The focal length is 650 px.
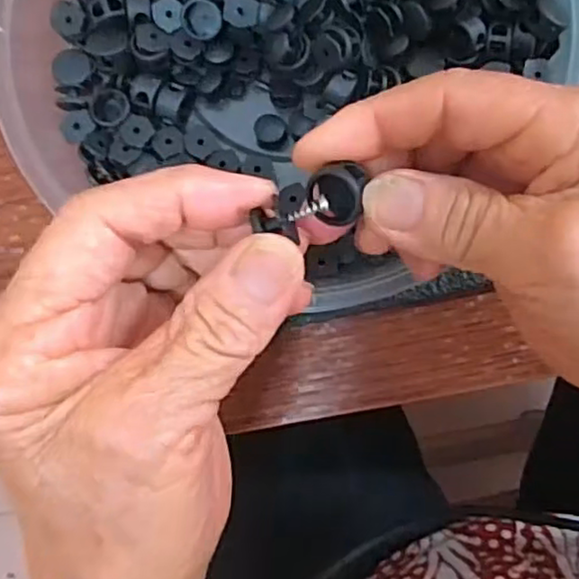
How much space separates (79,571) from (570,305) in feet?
0.424

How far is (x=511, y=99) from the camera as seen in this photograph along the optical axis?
16.0 centimetres

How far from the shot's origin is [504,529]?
0.344m

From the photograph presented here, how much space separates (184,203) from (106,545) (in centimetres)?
7.9

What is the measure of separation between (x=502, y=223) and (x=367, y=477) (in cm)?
27.6

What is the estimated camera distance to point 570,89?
161mm

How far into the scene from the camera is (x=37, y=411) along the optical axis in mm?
156

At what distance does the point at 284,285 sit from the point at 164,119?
137 mm

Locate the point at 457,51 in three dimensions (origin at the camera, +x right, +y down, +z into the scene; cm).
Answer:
(6.8, -9.5, 24.5)

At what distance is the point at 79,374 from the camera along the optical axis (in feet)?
0.524

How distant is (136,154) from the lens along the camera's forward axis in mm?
273

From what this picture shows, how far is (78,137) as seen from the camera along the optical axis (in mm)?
273

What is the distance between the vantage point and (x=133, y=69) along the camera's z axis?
0.271 m

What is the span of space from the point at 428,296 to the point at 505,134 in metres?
0.111

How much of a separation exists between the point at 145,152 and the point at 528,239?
171 mm

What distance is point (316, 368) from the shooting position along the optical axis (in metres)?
0.278

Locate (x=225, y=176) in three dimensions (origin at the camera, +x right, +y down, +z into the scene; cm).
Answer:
(-1.6, -2.9, 16.5)

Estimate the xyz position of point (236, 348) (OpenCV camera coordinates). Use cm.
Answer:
(-1.2, 1.3, 16.7)
